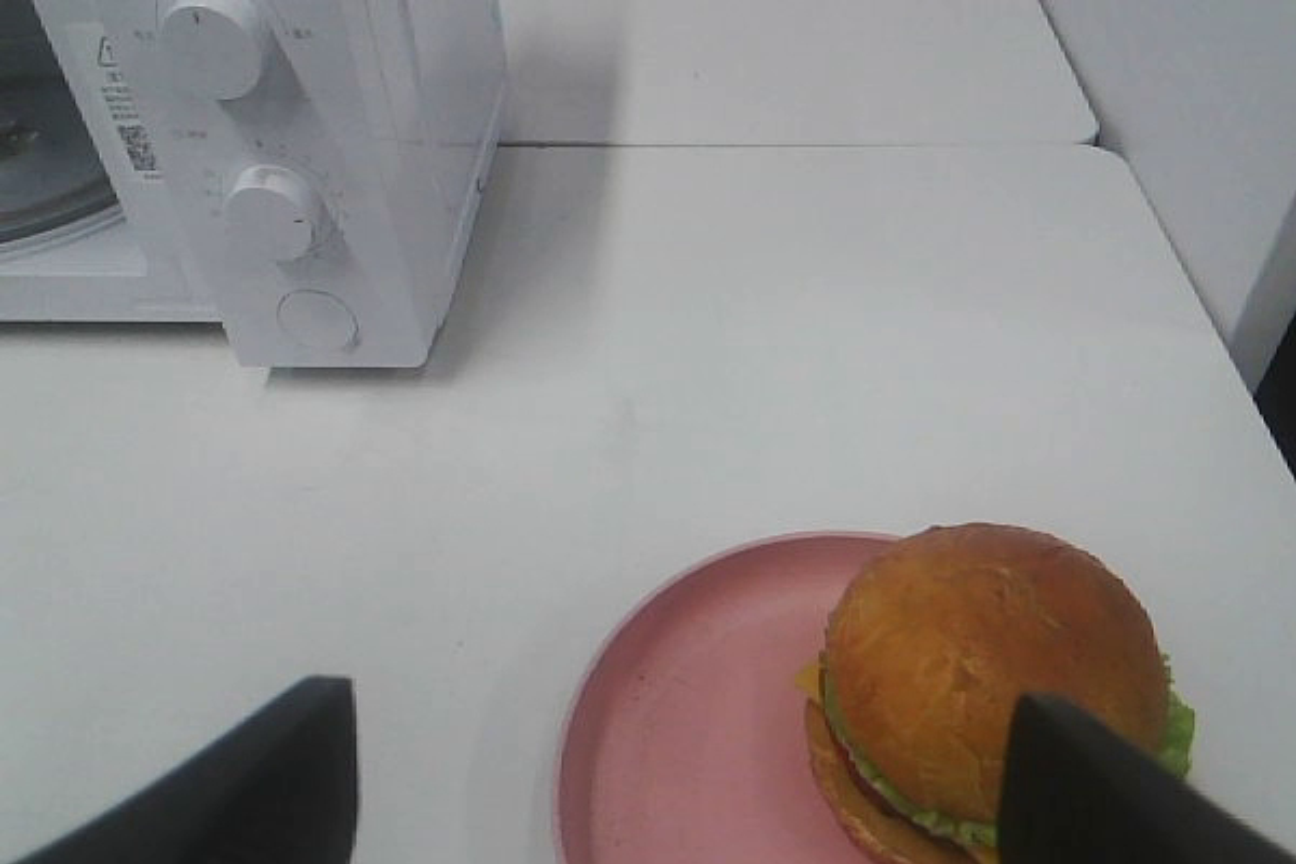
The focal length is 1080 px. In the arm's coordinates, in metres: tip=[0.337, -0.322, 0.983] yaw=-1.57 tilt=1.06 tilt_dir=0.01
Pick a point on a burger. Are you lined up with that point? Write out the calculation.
Burger: at (983, 672)
Going straight down, the gripper lands: below the image
Gap right in the image ~ 0.082 m
Gap up in the image ~ 0.095 m
Image right, in the arm's axes = (cos(yaw), sin(yaw)) = (cos(-1.57), sin(-1.57)) = (0.001, -1.000)
Image up, in the arm's axes = (-sin(yaw), cos(yaw)) = (1.000, 0.001)
Move = gap right * image right + gap up * image up = 0.082 * (0.001, -1.000) + 0.095 * (1.000, 0.001) = (0.095, -0.082) m
Goal = tip + move = (0.337, -0.322) + (0.095, -0.082) = (0.432, -0.404) m
Distance to move = sqrt(0.095**2 + (-0.082)**2) = 0.125 m
Lined up (within 0.02 m)? 0.125 >= 0.02, so no
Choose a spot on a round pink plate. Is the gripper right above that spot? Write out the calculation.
Round pink plate: at (692, 802)
Going straight down, the gripper lands: below the image
Gap right in the image ~ 0.003 m
Gap up in the image ~ 0.098 m
Image right, in the arm's axes = (cos(yaw), sin(yaw)) = (cos(-1.57), sin(-1.57)) = (0.001, -1.000)
Image up, in the arm's axes = (-sin(yaw), cos(yaw)) = (1.000, 0.001)
Move = gap right * image right + gap up * image up = 0.003 * (0.001, -1.000) + 0.098 * (1.000, 0.001) = (0.098, -0.003) m
Goal = tip + move = (0.337, -0.322) + (0.098, -0.003) = (0.435, -0.325) m
Distance to move = sqrt(0.098**2 + (-0.003)**2) = 0.098 m
Lined up (within 0.02 m)? 0.098 >= 0.02, so no
